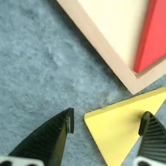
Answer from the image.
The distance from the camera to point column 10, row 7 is 0.103m.
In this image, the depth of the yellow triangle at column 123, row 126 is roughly 0.128m.
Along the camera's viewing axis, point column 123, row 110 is 0.122m out.
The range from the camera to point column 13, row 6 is 0.103m.
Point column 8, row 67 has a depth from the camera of 0.117m.
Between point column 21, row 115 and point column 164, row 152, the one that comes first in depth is point column 164, row 152.
